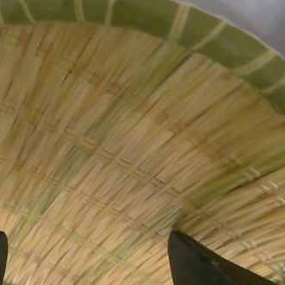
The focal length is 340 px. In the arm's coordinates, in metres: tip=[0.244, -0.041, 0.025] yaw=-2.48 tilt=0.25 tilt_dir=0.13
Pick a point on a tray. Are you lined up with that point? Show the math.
Tray: pixel (114, 152)
Where the gripper would land: (88, 231)
Gap right in the image ~ 0.009 m
Gap up in the image ~ 0.044 m
Image right, in the arm's axes = (cos(yaw), sin(yaw)) = (cos(-2.48), sin(-2.48)) = (-0.789, -0.614)
Image up, in the arm's axes = (-sin(yaw), cos(yaw)) = (0.614, -0.789)
Move = gap right * image right + gap up * image up = 0.009 * (-0.789, -0.614) + 0.044 * (0.614, -0.789) = (0.020, -0.040) m
New position = tip + move = (0.244, -0.041) + (0.020, -0.040) = (0.264, -0.081) m
Distance to move = sqrt(0.020**2 + (-0.040)**2) = 0.045 m
Lined up (within 0.02 m)? 0.045 >= 0.02, so no
